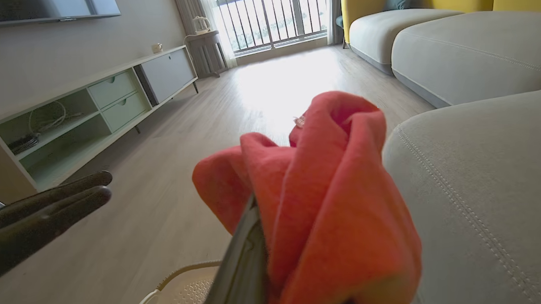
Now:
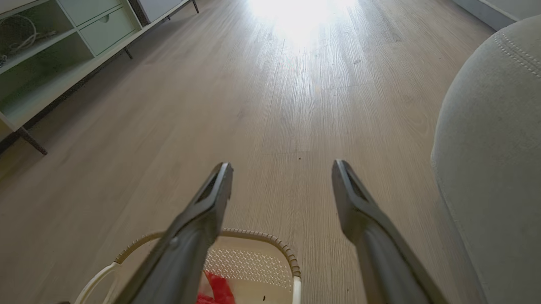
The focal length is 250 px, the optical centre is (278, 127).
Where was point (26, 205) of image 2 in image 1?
[46, 267]
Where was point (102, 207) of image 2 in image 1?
[122, 263]
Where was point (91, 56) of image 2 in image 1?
[109, 133]
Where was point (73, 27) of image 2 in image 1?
[97, 109]
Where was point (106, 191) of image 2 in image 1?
[125, 249]
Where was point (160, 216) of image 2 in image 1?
[176, 266]
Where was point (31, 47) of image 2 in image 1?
[61, 127]
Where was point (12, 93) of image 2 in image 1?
[34, 166]
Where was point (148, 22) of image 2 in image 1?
[157, 103]
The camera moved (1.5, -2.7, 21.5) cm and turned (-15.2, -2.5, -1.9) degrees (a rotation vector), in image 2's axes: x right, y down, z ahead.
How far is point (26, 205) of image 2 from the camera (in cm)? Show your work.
Same point in image 1: (46, 267)
Lens distortion: too large to triangulate
Estimated depth ≈ 78.5 cm
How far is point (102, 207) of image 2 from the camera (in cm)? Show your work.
Same point in image 1: (122, 263)
Lens distortion: small
Without the rotation = (122, 263) rotated by (15.2, 2.5, 1.9) degrees = (148, 180)
Disparity in x = 148 - 102 = 46 px
Pixels from centre = 148 - 278 = -130 px
Depth = (focal length × move right - pixels from centre × move ahead) / disparity = (250 × 1.5 - (-130) × 21.5) / 46 = (375 - (-2795)) / 46 = 3170 / 46 = 68.9 cm
